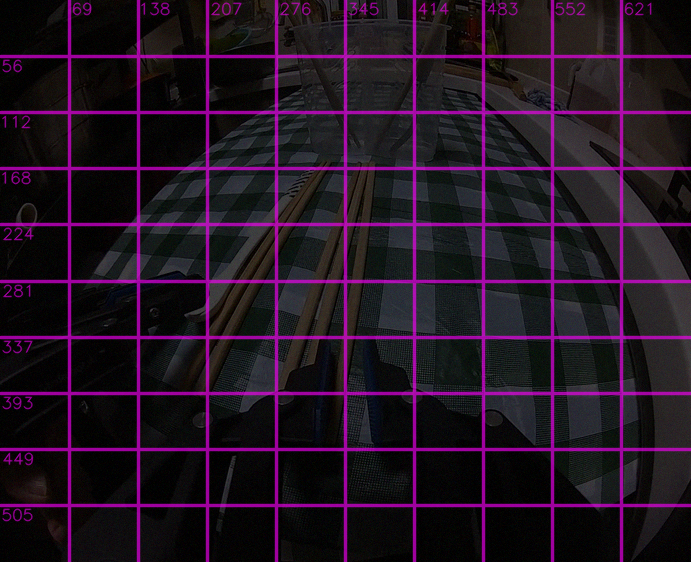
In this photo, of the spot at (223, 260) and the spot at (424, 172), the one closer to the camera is the spot at (223, 260).
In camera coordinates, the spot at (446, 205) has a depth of 20.2 centimeters.
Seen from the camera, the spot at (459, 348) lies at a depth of 12.7 centimeters.
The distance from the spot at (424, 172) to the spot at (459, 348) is 18.3 centimeters.
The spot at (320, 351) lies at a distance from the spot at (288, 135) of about 32.9 centimeters.
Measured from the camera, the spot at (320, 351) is 10.8 centimeters away.
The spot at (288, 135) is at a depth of 32.7 centimeters.
